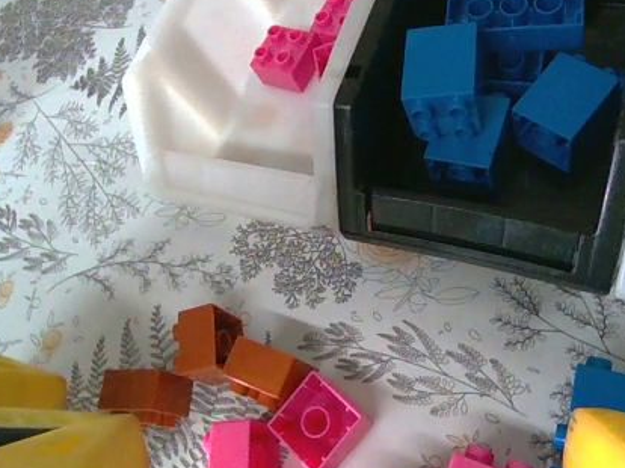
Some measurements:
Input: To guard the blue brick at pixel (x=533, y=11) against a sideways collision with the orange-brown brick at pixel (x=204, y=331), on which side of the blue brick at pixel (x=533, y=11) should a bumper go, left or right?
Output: left
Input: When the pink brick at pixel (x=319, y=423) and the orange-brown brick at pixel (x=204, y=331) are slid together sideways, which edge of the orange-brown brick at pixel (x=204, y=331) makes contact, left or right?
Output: right
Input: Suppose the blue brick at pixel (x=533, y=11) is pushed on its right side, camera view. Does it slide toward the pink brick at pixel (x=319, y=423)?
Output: yes
